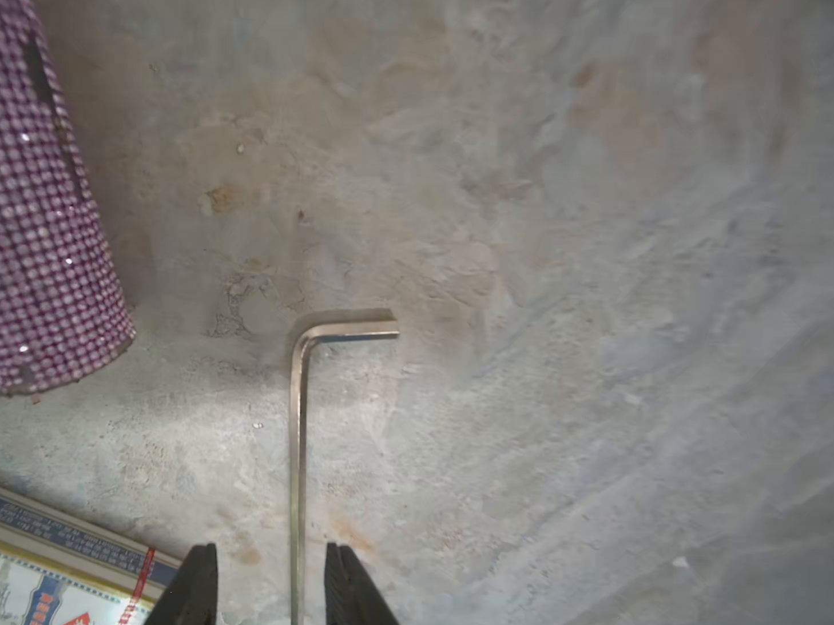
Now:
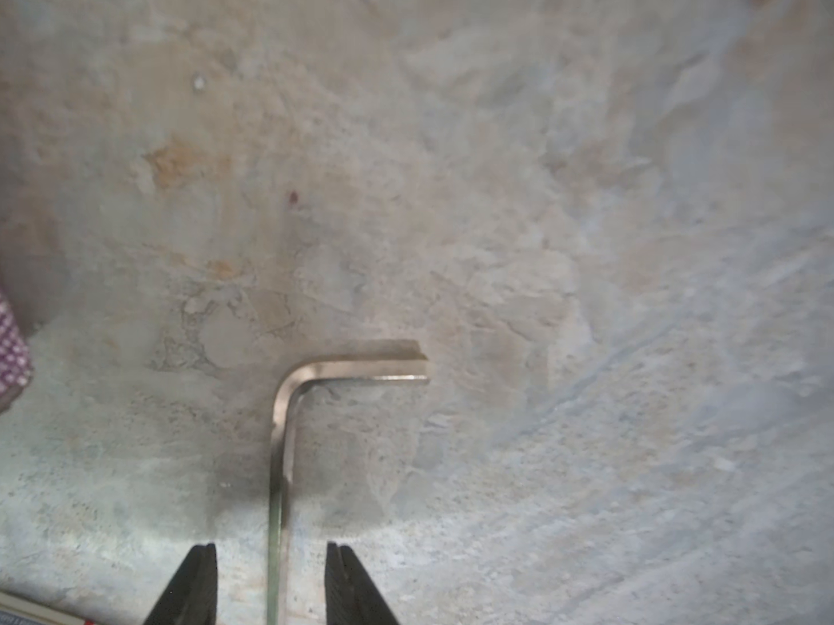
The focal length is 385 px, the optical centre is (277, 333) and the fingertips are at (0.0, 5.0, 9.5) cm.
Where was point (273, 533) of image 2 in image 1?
[293, 465]
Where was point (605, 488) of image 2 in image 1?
[544, 421]
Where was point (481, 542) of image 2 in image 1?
[454, 471]
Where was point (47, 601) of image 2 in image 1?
[121, 530]
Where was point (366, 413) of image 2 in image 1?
[358, 365]
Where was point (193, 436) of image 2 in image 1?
[234, 386]
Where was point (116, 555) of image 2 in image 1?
[175, 487]
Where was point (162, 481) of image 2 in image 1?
[211, 423]
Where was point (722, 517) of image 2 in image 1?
[641, 444]
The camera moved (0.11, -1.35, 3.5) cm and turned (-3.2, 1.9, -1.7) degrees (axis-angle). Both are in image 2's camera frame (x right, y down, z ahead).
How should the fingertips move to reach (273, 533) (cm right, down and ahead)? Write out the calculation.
Same point in image 1: (293, 465)
Lens distortion: small
Without the rotation = (293, 465) rotated by (3.2, -1.9, 1.7) degrees = (277, 442)
Parallax in y = 442 − 533 = -91 px
Pixels from centre = 442 − 333 = 109 px
Depth = (focal length × move down − pixels from centre × move ahead) ÷ parallax = (385 × (-1.35) − 109 × 3.5) ÷ (-91) = (-519.75 − 381.5) ÷ (-91) = -901.25 ÷ (-91) = 9.9 cm
Right of the camera ≈ -0.1 cm
Down from the camera ≈ 4.8 cm
From the fingertips = (right, down, depth) − fingertips = (-0.1, 4.8, 9.9) − (0.0, 5.0, 9.5) = (-0.1, -0.2, 0.4) cm
If I closed now, would that point be between the fingertips? yes
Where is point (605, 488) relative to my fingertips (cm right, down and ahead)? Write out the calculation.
Same point in image 1: (544, 421)
Lens distortion: small
Without the rotation = (544, 421) rotated by (3.2, -1.9, 1.7) degrees = (520, 404)
Parallax in x = 520 − 605 = -85 px
Pixels from centre = 520 − 277 = 243 px
Depth = (focal length × move right − pixels from centre × move ahead) ÷ parallax = (385 × 0.11 − 243 × 3.5) ÷ (-85) = (42.35 − 850.5) ÷ (-85) = -808.15 ÷ (-85) = 9.5 cm
Right of the camera ≈ 8.2 cm
Down from the camera ≈ 3.6 cm
From the fingertips = (right, down, depth) − fingertips = (8.2, 3.6, 9.5) − (0.0, 5.0, 9.5) = (8.2, -1.4, 0.0) cm
If I closed now, would that point be between the fingertips? no
